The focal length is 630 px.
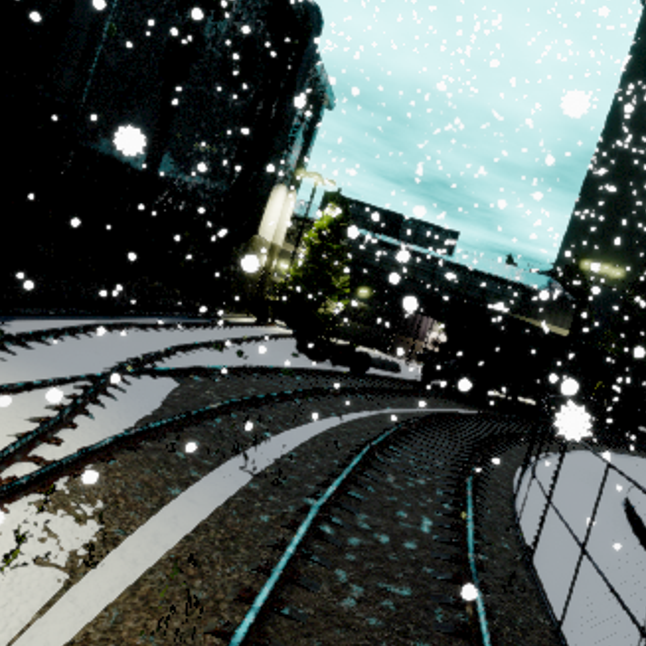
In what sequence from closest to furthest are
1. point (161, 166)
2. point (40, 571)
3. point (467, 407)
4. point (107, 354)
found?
point (40, 571) < point (107, 354) < point (161, 166) < point (467, 407)

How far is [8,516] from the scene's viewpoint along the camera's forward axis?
21.2ft

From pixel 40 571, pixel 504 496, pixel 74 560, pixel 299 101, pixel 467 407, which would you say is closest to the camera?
pixel 40 571

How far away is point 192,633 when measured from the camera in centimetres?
531

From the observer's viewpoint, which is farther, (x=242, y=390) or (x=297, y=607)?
(x=242, y=390)

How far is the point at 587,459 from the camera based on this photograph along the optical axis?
2223 cm

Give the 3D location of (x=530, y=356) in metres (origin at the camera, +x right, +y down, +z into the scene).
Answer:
(10.16, 1.65, 29.49)

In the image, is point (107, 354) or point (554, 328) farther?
point (554, 328)

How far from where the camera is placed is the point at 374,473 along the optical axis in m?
11.6

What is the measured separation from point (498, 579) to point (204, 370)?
1007 centimetres

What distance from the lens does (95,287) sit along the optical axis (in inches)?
901

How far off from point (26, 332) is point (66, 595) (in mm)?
9213

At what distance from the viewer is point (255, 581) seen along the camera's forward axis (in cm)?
638

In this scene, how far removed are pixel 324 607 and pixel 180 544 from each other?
1778 mm

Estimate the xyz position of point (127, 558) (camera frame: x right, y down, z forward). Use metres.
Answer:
(-1.83, 2.28, 6.60)

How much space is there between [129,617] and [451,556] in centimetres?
434

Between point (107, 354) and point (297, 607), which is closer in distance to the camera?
point (297, 607)

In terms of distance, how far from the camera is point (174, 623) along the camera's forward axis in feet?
17.9

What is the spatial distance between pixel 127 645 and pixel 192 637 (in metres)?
0.46

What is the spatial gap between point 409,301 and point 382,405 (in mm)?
14222

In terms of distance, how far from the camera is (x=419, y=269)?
45.1 meters

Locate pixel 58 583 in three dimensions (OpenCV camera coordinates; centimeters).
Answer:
(-213, 217, 576)

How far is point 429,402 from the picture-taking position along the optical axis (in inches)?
972
